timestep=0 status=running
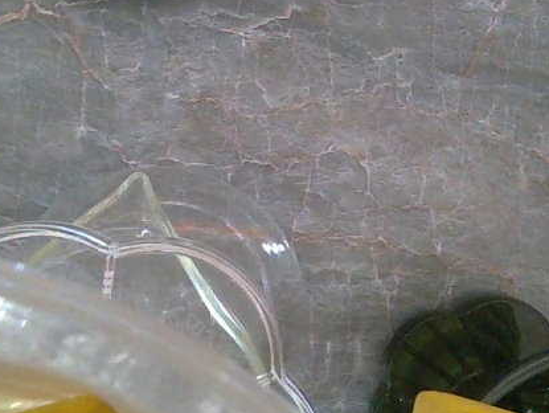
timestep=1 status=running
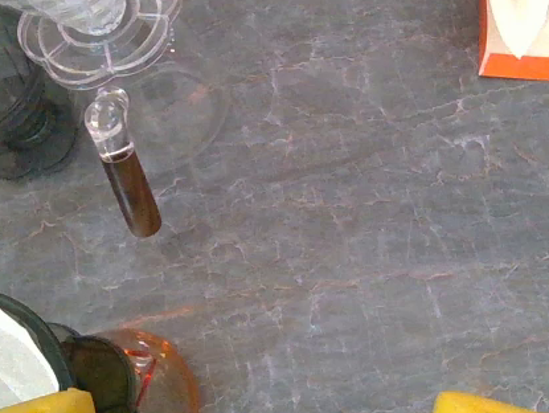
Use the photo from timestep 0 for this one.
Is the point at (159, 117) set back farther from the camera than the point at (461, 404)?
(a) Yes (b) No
a
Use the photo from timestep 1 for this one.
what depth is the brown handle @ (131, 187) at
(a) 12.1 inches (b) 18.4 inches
a
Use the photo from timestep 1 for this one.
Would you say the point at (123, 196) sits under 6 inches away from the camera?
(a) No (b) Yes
a
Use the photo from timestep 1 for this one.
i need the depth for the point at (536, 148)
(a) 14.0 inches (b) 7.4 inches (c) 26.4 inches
a
